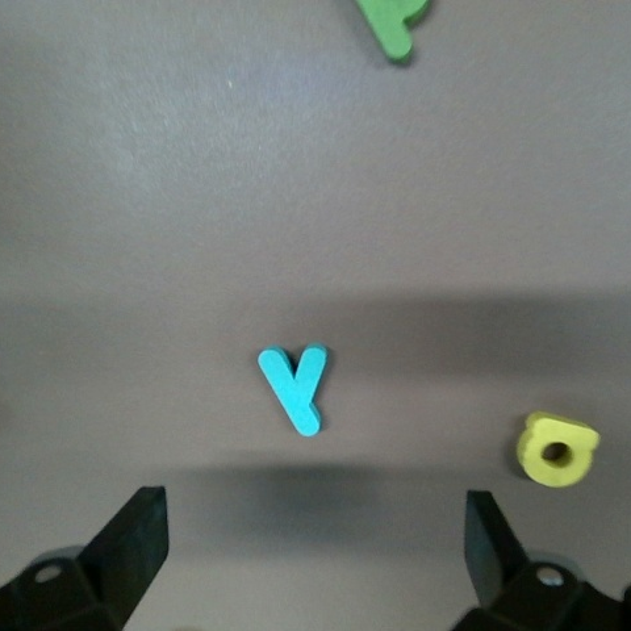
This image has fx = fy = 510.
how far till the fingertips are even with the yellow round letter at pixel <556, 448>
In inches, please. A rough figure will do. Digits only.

1

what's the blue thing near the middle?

a letter Y shape

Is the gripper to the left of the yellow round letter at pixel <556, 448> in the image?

Yes

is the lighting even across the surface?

no, there are soft shadow bands

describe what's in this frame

Two black gripper fingers reach in from the bottom over a plain grey surface with a blue Y, a yellow letter with a round hole, and part of a green piece at the top edge.

